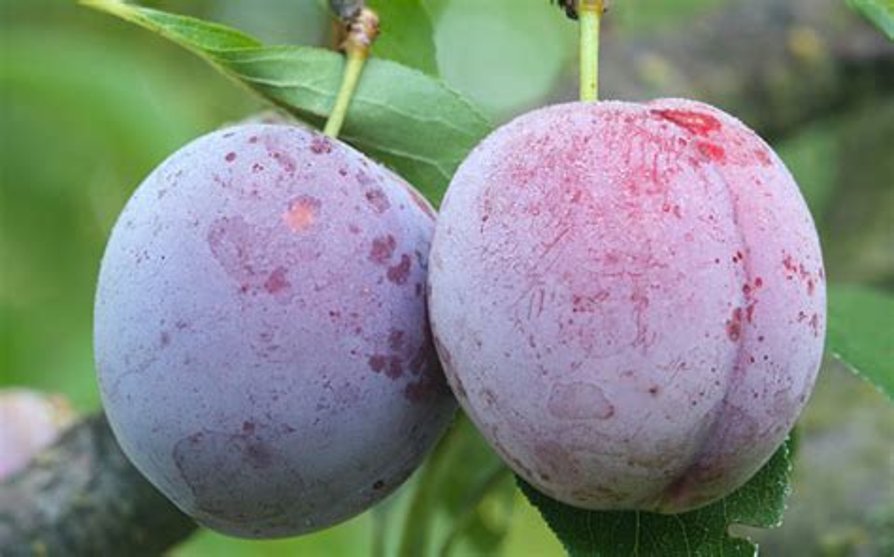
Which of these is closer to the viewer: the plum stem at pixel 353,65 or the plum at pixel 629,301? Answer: The plum.
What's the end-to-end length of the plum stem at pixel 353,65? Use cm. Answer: Approximately 1.8 cm.
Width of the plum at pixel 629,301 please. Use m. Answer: Approximately 0.047 m.
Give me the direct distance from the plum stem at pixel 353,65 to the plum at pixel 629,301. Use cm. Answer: Approximately 6.7 cm.
